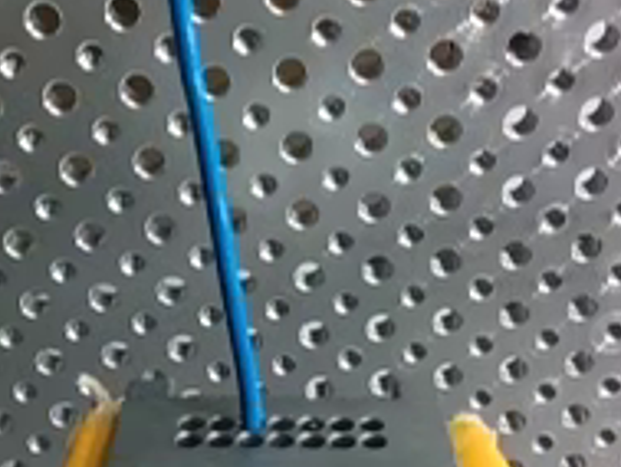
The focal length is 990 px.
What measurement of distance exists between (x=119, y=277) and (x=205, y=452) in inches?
6.74

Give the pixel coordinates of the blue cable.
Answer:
(208, 156)

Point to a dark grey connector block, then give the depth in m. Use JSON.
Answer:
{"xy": [277, 455], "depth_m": 0.112}

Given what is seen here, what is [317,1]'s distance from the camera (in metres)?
0.248

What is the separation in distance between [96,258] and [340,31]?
0.299 ft

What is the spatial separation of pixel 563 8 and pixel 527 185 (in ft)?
0.157

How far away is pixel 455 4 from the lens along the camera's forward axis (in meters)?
0.251

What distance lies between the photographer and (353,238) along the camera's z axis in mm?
278

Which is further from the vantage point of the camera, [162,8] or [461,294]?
[461,294]

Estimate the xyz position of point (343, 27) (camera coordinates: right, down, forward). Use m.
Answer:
(0.008, -0.051, 0.251)

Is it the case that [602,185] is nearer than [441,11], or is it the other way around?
[441,11]

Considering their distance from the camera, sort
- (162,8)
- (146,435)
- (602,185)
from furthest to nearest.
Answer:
(602,185) > (162,8) > (146,435)

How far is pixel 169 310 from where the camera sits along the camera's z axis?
0.284m

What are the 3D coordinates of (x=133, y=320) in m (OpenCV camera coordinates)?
(-0.052, 0.025, 0.285)

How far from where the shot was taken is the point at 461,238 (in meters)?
0.279

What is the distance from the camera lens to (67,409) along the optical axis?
0.978ft

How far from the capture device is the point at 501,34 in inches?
10.04

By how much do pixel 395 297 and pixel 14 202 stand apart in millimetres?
110

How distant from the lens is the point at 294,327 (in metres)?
0.288
